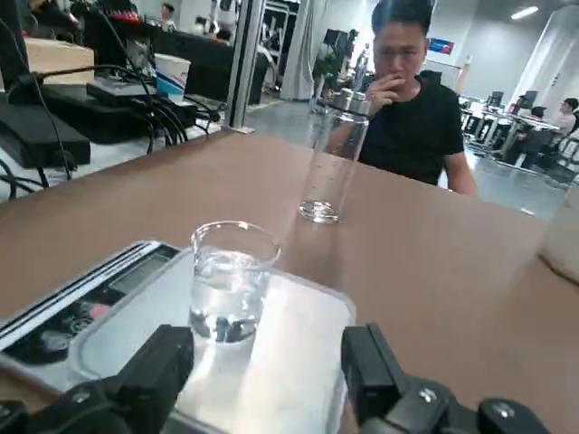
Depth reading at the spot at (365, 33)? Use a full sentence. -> Seen from the camera, the spot at (365, 33) lies at a depth of 568.3 centimeters.
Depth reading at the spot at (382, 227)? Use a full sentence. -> Seen from the camera, the spot at (382, 227) lies at a depth of 51.5 centimeters.
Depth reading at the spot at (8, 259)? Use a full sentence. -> Seen from the camera, the spot at (8, 259) lies at a depth of 28.1 centimeters.
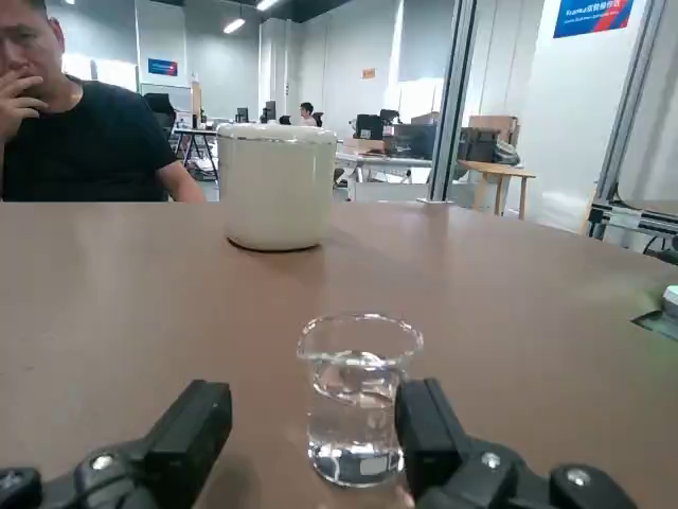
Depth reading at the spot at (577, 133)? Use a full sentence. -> Seen from the camera, the spot at (577, 133) lies at a depth of 339.3 centimeters.
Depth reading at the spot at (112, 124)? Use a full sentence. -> Seen from the camera, the spot at (112, 124) lies at a depth of 107.0 centimeters.
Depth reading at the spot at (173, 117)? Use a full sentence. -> Seen from the camera, the spot at (173, 117) lies at a depth of 511.7 centimeters.
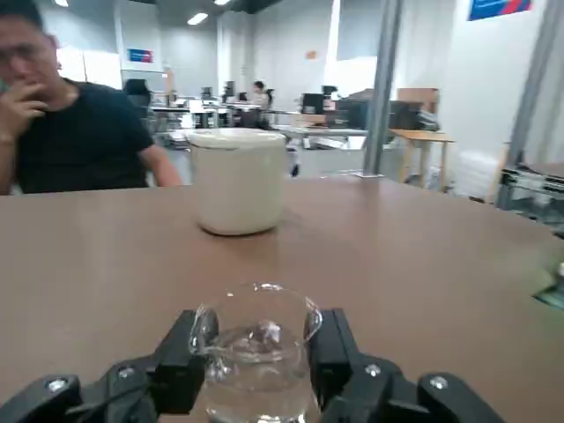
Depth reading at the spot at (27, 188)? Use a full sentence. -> Seen from the camera, the spot at (27, 188) lies at a depth of 102.6 centimeters.
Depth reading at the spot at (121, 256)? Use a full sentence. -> Seen from the camera, the spot at (121, 256) lies at a depth of 40.7 centimeters.
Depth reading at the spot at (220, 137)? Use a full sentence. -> Seen from the camera, the spot at (220, 137) lies at a depth of 43.1 centimeters.
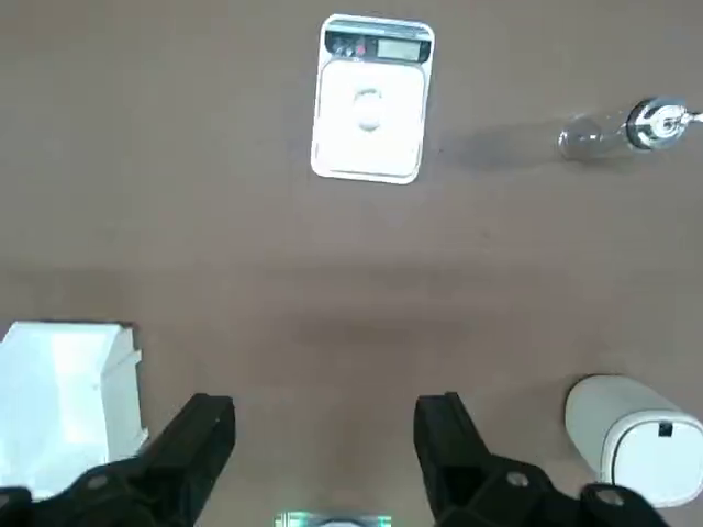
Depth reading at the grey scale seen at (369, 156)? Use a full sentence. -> Seen from the camera, the grey scale seen at (369, 156) lies at a depth of 57.2 centimeters.
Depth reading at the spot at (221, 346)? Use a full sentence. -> Seen from the camera, the spot at (221, 346) lies at a depth of 66.2 centimeters.
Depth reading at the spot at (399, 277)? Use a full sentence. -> Seen from the camera, the spot at (399, 277) lies at a depth of 63.5 centimeters.
